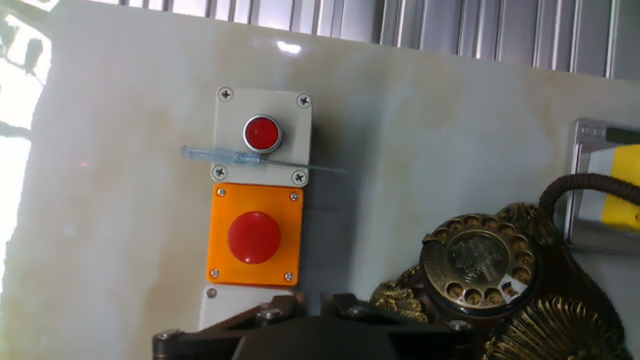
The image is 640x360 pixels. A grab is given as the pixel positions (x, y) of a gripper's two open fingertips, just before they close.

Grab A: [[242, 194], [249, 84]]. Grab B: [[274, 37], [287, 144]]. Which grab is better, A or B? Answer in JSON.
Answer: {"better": "A", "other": "finger_hits_object"}

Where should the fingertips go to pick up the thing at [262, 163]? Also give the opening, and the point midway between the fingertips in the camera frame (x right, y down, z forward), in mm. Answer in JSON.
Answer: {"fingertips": [[254, 195], [261, 85]], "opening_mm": 90, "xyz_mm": [-52, -29, 364]}

